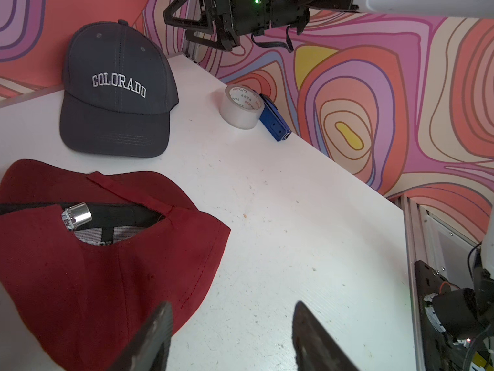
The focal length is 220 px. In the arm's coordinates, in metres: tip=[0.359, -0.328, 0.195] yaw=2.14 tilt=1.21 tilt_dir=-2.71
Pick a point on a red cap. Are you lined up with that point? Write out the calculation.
Red cap: at (85, 291)
Where the gripper would land, going straight down: (170, 359)
Error right in the image: about -0.086 m
Error up in the image: about 0.037 m
Image right, in the arm's axes = (cos(yaw), sin(yaw)) = (cos(2.14), sin(2.14)) = (-0.539, 0.842)
Image up, in the arm's axes = (-sin(yaw), cos(yaw)) = (-0.842, -0.539)
Move = error right * image right + error up * image up = -0.086 * (-0.539, 0.842) + 0.037 * (-0.842, -0.539) = (0.015, -0.092) m
Goal = tip + move = (0.359, -0.328) + (0.015, -0.092) = (0.374, -0.420) m
Length of the move = sqrt(0.015^2 + (-0.092)^2) = 0.093 m
Lined up (within 0.02 m)? 0.093 >= 0.02, so no
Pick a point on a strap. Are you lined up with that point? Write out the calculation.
Strap: at (130, 194)
Where the gripper would land, going straight down: (170, 359)
Error right in the image: about -0.080 m
Error up in the image: about 0.149 m
Image right, in the arm's axes = (cos(yaw), sin(yaw)) = (cos(2.14), sin(2.14)) = (-0.539, 0.842)
Image up, in the arm's axes = (-sin(yaw), cos(yaw)) = (-0.842, -0.539)
Move = error right * image right + error up * image up = -0.080 * (-0.539, 0.842) + 0.149 * (-0.842, -0.539) = (-0.082, -0.148) m
Goal = tip + move = (0.359, -0.328) + (-0.082, -0.148) = (0.277, -0.476) m
Length of the move = sqrt((-0.082)^2 + (-0.148)^2) = 0.169 m
Lined up (within 0.02 m)? 0.169 >= 0.02, so no
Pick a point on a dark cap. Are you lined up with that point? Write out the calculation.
Dark cap: at (121, 97)
Where the gripper would land, going straight down: (170, 359)
Error right in the image: about -0.148 m
Error up in the image: about 0.333 m
Image right, in the arm's axes = (cos(yaw), sin(yaw)) = (cos(2.14), sin(2.14)) = (-0.539, 0.842)
Image up, in the arm's axes = (-sin(yaw), cos(yaw)) = (-0.842, -0.539)
Move = error right * image right + error up * image up = -0.148 * (-0.539, 0.842) + 0.333 * (-0.842, -0.539) = (-0.201, -0.304) m
Goal = tip + move = (0.359, -0.328) + (-0.201, -0.304) = (0.158, -0.632) m
Length of the move = sqrt((-0.201)^2 + (-0.304)^2) = 0.364 m
Lined up (within 0.02 m)? 0.364 >= 0.02, so no
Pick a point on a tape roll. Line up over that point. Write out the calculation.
Tape roll: at (236, 116)
Where the gripper would land, going straight down: (170, 359)
Error right in the image: about 0.067 m
Error up in the image: about 0.409 m
Image right, in the arm's axes = (cos(yaw), sin(yaw)) = (cos(2.14), sin(2.14)) = (-0.539, 0.842)
Image up, in the arm's axes = (-sin(yaw), cos(yaw)) = (-0.842, -0.539)
Move = error right * image right + error up * image up = 0.067 * (-0.539, 0.842) + 0.409 * (-0.842, -0.539) = (-0.380, -0.164) m
Goal = tip + move = (0.359, -0.328) + (-0.380, -0.164) = (-0.021, -0.492) m
Length of the move = sqrt((-0.380)^2 + (-0.164)^2) = 0.414 m
Lined up before moving (within 0.02 m)? 0.414 >= 0.02, so no
